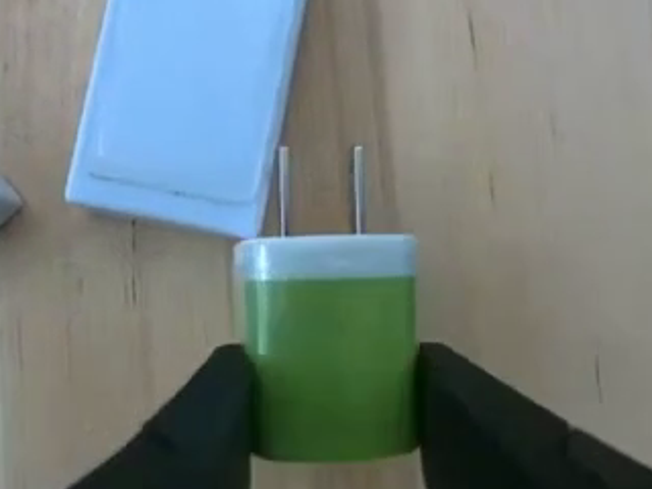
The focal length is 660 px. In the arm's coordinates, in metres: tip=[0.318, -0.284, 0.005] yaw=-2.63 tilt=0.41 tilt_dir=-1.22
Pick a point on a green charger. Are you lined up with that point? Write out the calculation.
Green charger: at (324, 286)
Where the gripper would land: (339, 369)
Gap right in the picture ≈ -0.005 m
Gap up in the picture ≈ 0.014 m
Picture right, in the arm's axes = (cos(yaw), sin(yaw)) = (cos(-2.63), sin(-2.63)) = (-0.872, -0.490)
Picture up, in the arm's axes = (-sin(yaw), cos(yaw)) = (0.490, -0.872)
Move = gap right × picture right + gap up × picture up = -0.005 × (-0.872, -0.490) + 0.014 × (0.490, -0.872) = (0.011, -0.010) m
New position = tip + move = (0.318, -0.284) + (0.011, -0.010) = (0.329, -0.294) m
Length of the move = √(0.011² + (-0.010)²) = 0.015 m
Lined up (within 0.02 m)? 0.015 < 0.02, so yes
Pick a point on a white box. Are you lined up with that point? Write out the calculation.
White box: at (180, 129)
Where the gripper would land: (339, 369)
Gap right in the picture ≈ -0.027 m
Gap up in the picture ≈ 0.040 m
Picture right, in the arm's axes = (cos(yaw), sin(yaw)) = (cos(-2.63), sin(-2.63)) = (-0.872, -0.490)
Picture up, in the arm's axes = (-sin(yaw), cos(yaw)) = (0.490, -0.872)
Move = gap right × picture right + gap up × picture up = -0.027 × (-0.872, -0.490) + 0.040 × (0.490, -0.872) = (0.043, -0.022) m
New position = tip + move = (0.318, -0.284) + (0.043, -0.022) = (0.361, -0.306) m
Length of the move = √(0.043² + (-0.022)²) = 0.048 m
Lined up (within 0.02 m)? 0.048 ≥ 0.02, so no
